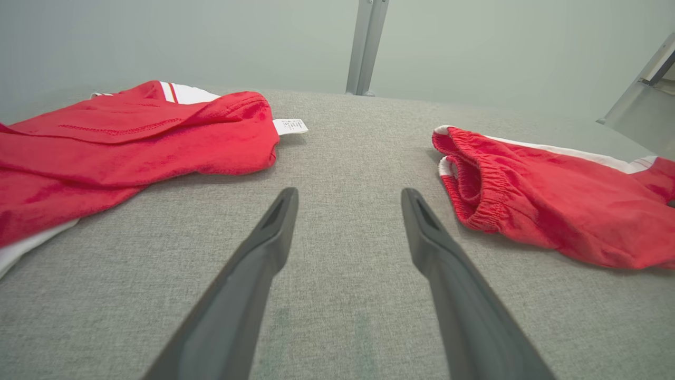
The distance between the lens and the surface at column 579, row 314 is 0.180 m.
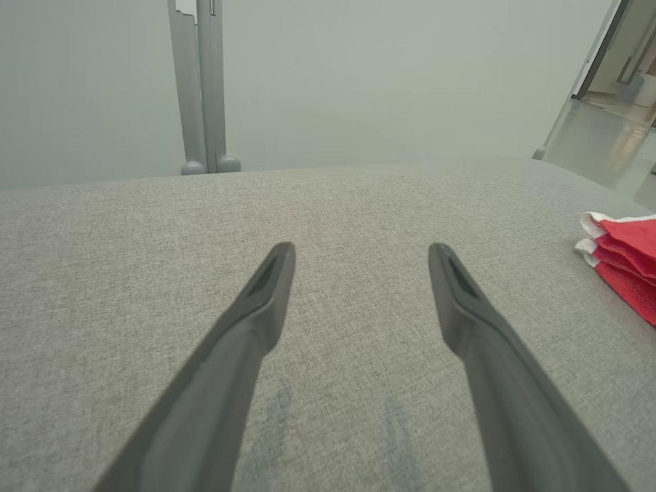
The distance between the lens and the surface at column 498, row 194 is 0.352 m.
